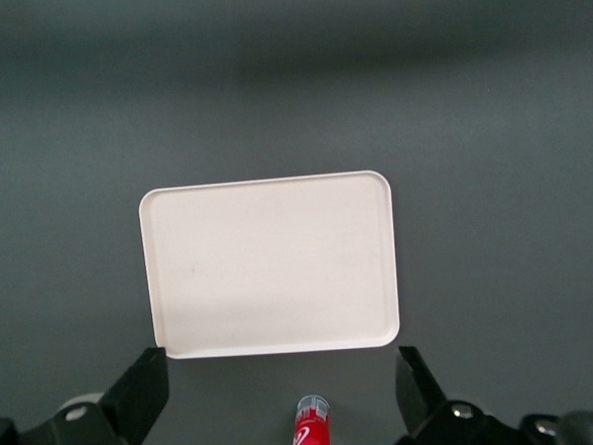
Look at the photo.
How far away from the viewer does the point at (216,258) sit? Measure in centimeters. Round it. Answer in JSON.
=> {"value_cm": 60}
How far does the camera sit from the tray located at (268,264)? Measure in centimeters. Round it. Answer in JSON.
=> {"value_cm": 60}
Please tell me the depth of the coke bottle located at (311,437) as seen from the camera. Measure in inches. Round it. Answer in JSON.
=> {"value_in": 20}
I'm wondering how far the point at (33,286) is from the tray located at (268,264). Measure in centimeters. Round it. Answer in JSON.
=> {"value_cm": 38}
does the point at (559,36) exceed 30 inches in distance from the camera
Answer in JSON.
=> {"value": false}
